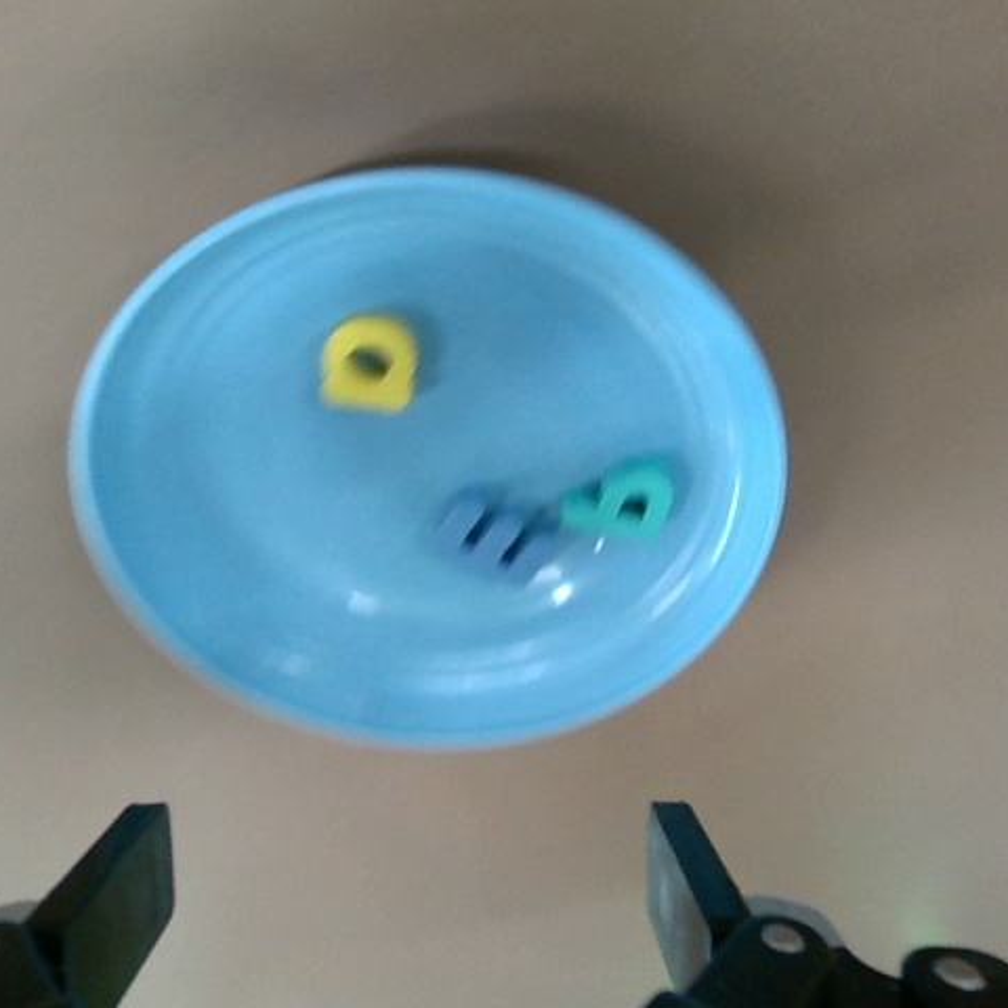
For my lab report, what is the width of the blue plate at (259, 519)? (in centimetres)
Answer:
around 19.5 centimetres
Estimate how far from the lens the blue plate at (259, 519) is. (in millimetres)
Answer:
around 253 millimetres
